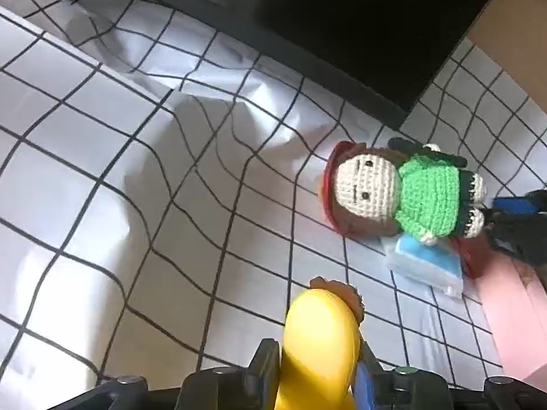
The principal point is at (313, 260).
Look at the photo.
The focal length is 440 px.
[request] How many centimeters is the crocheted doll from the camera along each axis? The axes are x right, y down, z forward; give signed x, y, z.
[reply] (7.1, -4.4, 33.1)
